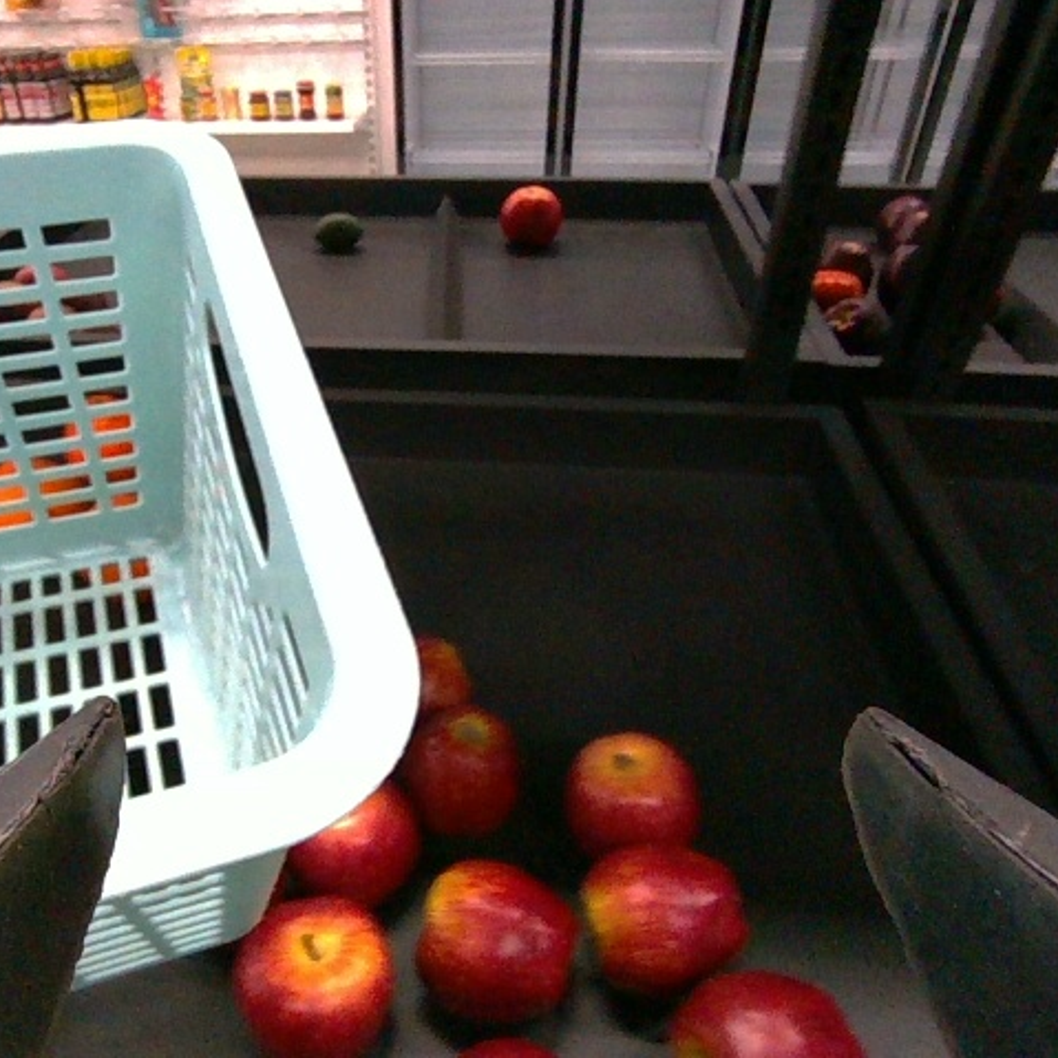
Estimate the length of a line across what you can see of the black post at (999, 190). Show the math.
Real size ≈ 7.6 cm
Edges: (945, 168), (1031, 203)
Apparent size = √((1031 − 945)² + (203 − 168)²) = 93 px
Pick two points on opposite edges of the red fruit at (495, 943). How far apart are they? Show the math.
Real size ≈ 7.3 cm
Edges: (422, 928), (571, 959)
Apparent size = √((571 − 422)² + (959 − 928)²) = 152 px
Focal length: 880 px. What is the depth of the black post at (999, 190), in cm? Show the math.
Distance = focal length × real size ÷ apparent size = 880 × 7.6 ÷ 93 = 71.9 cm
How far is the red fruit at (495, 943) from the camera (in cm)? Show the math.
Distance = focal length × real size ÷ apparent size = 880 × 7.3 ÷ 152 = 42.3 cm
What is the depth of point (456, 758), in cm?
47.1
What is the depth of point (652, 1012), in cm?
42.8
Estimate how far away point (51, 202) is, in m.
0.321
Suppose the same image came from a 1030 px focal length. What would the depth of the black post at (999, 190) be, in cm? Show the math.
Distance = focal length × real size ÷ apparent size = 1030 × 7.6 ÷ 93 = 84.2 cm
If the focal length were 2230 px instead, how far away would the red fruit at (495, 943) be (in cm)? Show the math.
Distance = focal length × real size ÷ apparent size = 2230 × 7.3 ÷ 152 = 107.1 cm
